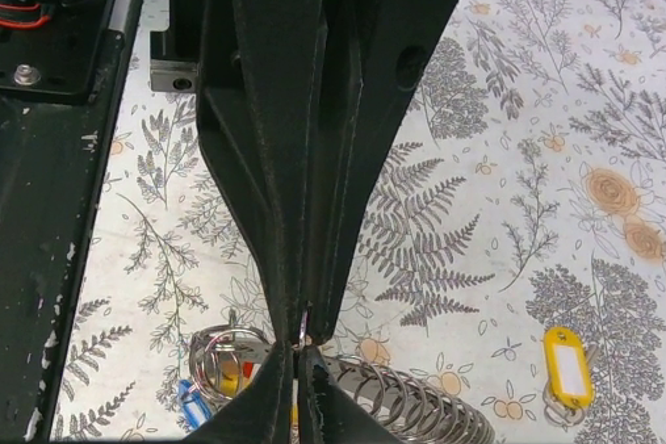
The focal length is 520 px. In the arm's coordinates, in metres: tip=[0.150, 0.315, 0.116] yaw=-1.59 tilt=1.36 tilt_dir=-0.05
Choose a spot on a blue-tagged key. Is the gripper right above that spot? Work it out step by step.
Blue-tagged key: at (193, 413)
Where the gripper would land: (265, 438)
Gap right in the picture ≈ -0.034 m
Gap up in the picture ≈ 0.009 m
Picture right, in the arm's axes = (cos(yaw), sin(yaw)) = (cos(-1.59), sin(-1.59)) = (-0.019, -1.000)
Picture up, in the arm's axes = (-sin(yaw), cos(yaw)) = (1.000, -0.019)
Move = gap right * picture right + gap up * picture up = -0.034 * (-0.019, -1.000) + 0.009 * (1.000, -0.019) = (0.010, 0.034) m
New position = tip + move = (0.150, 0.315) + (0.010, 0.034) = (0.160, 0.349) m
Distance to move = sqrt(0.010^2 + 0.034^2) = 0.035 m
Lined up (within 0.02 m)? 0.035 >= 0.02, so no
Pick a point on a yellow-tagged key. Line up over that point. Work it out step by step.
Yellow-tagged key: at (570, 378)
Where the gripper would land: (265, 438)
Gap right in the picture ≈ 0.164 m
Gap up in the picture ≈ 0.035 m
Picture right, in the arm's axes = (cos(yaw), sin(yaw)) = (cos(-1.59), sin(-1.59)) = (-0.019, -1.000)
Picture up, in the arm's axes = (-sin(yaw), cos(yaw)) = (1.000, -0.019)
Move = gap right * picture right + gap up * picture up = 0.164 * (-0.019, -1.000) + 0.035 * (1.000, -0.019) = (0.032, -0.165) m
New position = tip + move = (0.150, 0.315) + (0.032, -0.165) = (0.182, 0.150) m
Distance to move = sqrt(0.032^2 + (-0.165)^2) = 0.168 m
Lined up before moving (within 0.02 m)? 0.168 >= 0.02, so no
